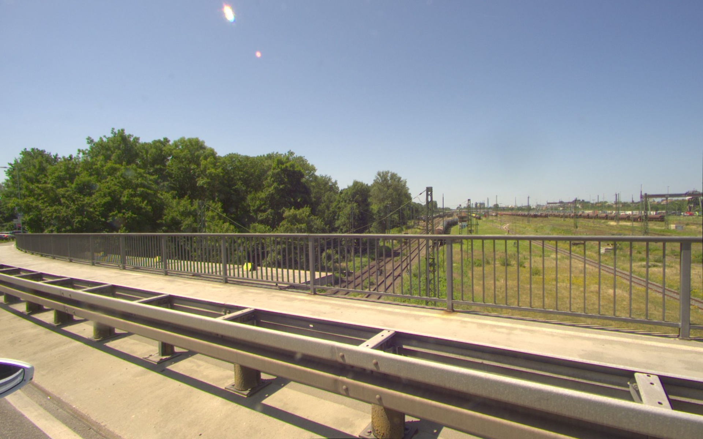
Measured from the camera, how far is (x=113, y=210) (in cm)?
4109

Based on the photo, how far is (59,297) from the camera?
4.47 m

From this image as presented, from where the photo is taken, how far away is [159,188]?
51747mm

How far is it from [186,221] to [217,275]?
146 feet

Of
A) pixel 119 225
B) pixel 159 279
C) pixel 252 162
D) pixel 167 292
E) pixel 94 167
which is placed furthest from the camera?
pixel 252 162

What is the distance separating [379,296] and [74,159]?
44.0m

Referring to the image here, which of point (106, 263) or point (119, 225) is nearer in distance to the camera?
point (106, 263)

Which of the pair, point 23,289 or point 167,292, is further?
point 167,292

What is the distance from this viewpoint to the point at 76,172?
141 feet

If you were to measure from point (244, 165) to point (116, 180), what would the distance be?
3082 cm

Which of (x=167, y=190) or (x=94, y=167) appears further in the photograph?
(x=167, y=190)

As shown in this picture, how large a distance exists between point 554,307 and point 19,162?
251 feet

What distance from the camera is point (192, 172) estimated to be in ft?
216

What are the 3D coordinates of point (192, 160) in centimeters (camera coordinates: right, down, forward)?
(-2982, -1185, 6715)

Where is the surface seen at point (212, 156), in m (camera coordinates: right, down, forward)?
(-23.59, -11.36, 60.90)

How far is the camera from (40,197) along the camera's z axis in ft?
137

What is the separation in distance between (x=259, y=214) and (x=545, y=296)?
48.5 m

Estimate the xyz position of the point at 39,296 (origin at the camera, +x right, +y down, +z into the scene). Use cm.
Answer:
(-412, 89, 474)

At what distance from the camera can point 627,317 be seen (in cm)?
3103

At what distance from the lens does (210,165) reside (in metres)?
61.8

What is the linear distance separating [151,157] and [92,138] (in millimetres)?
9310

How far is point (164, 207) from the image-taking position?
50648 mm

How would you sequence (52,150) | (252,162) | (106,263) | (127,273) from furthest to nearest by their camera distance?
(252,162), (52,150), (106,263), (127,273)
